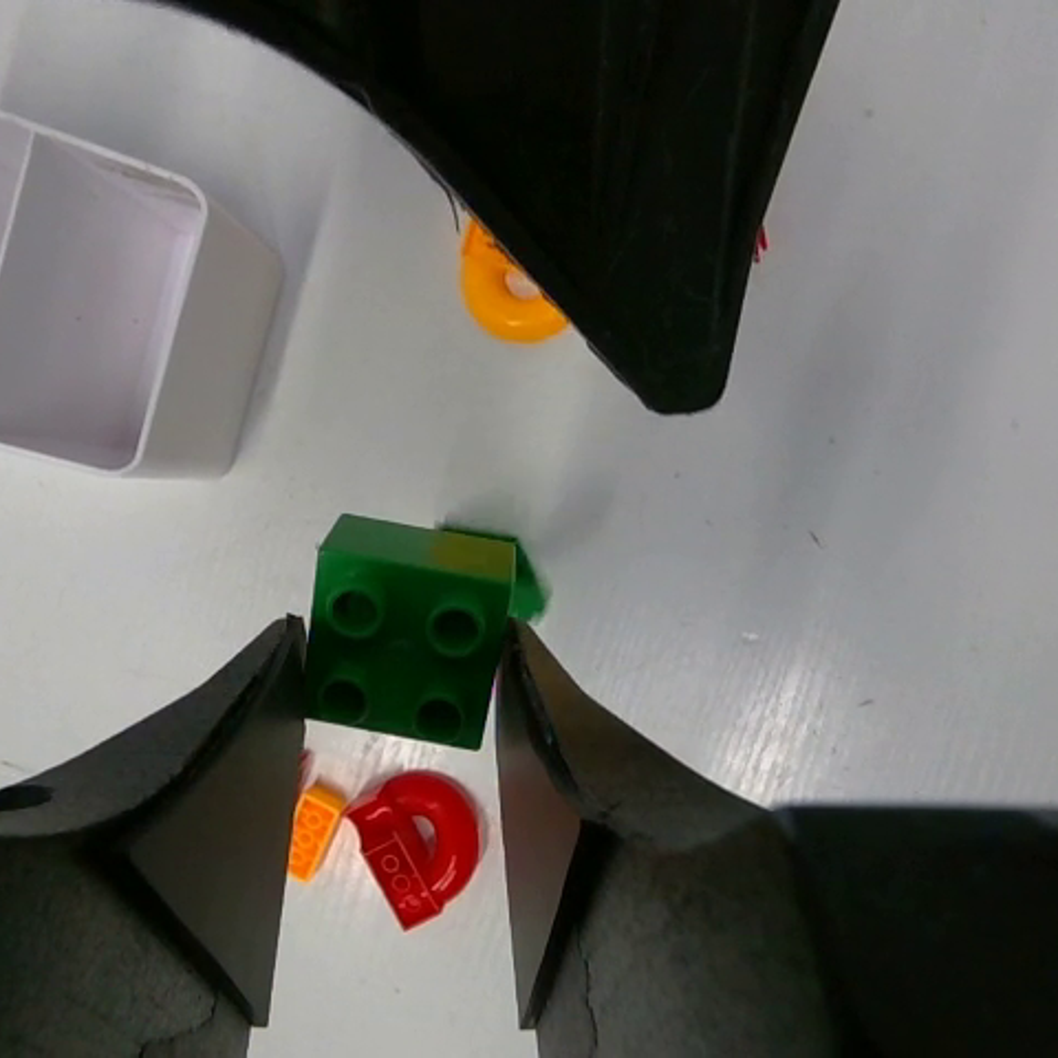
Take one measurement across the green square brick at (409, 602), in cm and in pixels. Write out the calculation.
True span ≈ 3.4 cm
Edges: (386, 733), (423, 529)
Apparent span = √((423 − 386)² + (733 − 529)²) = 207 px
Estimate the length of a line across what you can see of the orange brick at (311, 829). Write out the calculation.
True span ≈ 3.6 cm
Edges: (291, 876), (329, 789)
Apparent span = √((329 − 291)² + (876 − 789)²) = 95 px
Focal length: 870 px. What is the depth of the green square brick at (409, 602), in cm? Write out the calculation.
Distance = focal length × true span / apparent span = 870 × 3.4 / 207 = 14.3 cm
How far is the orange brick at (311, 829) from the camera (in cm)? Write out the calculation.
Distance = focal length × true span / apparent span = 870 × 3.6 / 95 = 33.0 cm
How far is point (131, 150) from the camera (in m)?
0.341
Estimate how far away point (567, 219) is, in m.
0.120
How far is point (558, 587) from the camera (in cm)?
31.4
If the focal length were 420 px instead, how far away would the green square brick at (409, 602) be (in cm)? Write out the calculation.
Distance = focal length × true span / apparent span = 420 × 3.4 / 207 = 6.9 cm
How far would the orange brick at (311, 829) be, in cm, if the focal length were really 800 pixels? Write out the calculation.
Distance = focal length × true span / apparent span = 800 × 3.6 / 95 = 30.3 cm
